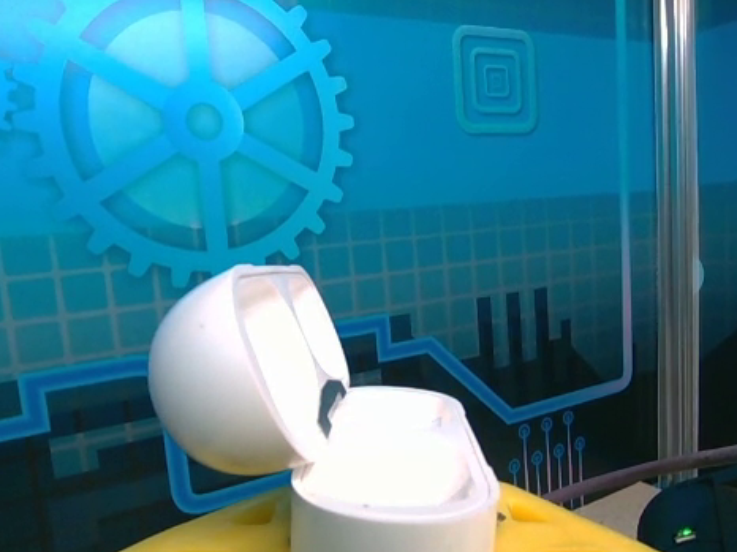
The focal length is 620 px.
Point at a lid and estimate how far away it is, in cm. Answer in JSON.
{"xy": [215, 372], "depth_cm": 6.0}
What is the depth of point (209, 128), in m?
0.540
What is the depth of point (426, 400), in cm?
9.2
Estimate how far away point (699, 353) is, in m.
0.829
